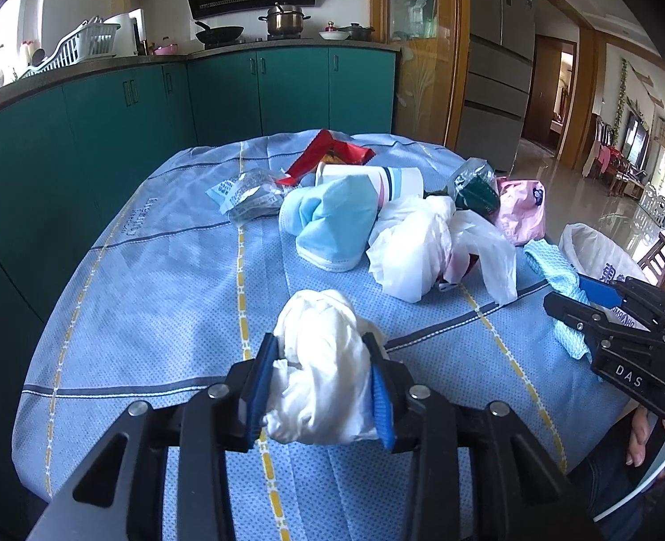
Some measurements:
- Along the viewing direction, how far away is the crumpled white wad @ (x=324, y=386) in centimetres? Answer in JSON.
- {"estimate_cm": 8.7}
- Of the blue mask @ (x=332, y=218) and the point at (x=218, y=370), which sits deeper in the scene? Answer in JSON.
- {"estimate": "blue mask @ (x=332, y=218)"}
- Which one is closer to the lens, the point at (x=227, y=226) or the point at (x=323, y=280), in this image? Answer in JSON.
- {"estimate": "point at (x=323, y=280)"}
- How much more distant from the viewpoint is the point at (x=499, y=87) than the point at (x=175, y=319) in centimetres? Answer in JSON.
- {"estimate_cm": 112.5}
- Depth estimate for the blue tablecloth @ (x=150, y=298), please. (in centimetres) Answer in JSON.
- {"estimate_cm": 17.4}
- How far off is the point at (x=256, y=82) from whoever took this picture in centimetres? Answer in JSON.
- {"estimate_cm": 127.3}
